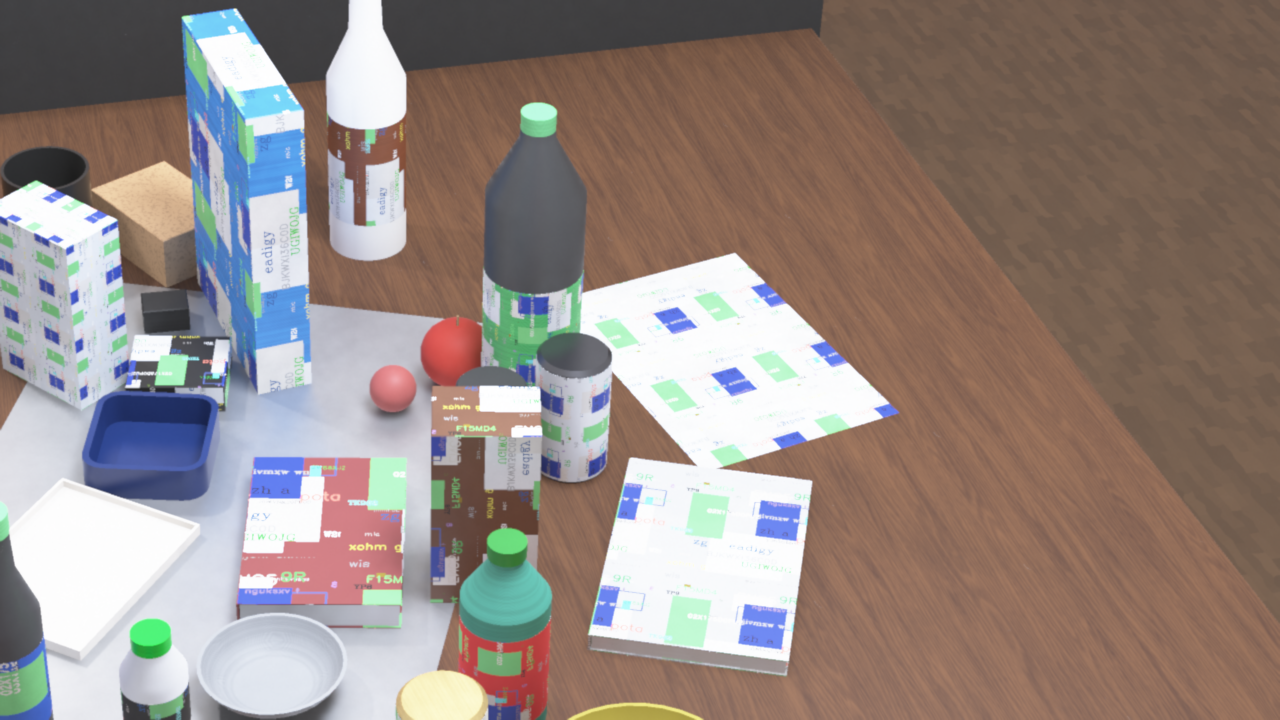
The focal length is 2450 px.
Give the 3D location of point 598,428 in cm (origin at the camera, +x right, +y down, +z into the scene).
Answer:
(-3.6, 6.0, 212.9)

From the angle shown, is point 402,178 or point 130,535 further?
point 402,178

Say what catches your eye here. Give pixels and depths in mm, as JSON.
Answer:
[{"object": "bottle", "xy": [507, 629], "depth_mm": 1823}]

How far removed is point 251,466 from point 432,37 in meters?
0.745

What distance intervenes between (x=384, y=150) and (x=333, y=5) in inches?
14.57

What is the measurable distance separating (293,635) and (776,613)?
1.285 ft

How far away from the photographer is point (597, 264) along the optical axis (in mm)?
2446

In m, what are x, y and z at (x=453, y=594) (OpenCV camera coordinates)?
(-0.153, 0.193, 2.012)

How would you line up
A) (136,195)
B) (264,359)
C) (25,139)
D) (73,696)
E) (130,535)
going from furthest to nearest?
1. (25,139)
2. (136,195)
3. (264,359)
4. (130,535)
5. (73,696)

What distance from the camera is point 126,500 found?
6.848 ft

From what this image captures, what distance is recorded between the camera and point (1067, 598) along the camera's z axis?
206.5 cm

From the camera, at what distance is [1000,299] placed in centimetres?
243.3

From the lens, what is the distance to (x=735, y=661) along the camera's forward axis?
1969 millimetres

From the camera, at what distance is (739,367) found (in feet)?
7.591

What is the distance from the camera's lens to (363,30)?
2306 millimetres

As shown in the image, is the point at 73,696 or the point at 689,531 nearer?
the point at 73,696

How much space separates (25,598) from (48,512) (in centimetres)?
32.8

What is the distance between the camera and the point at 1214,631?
6.696ft
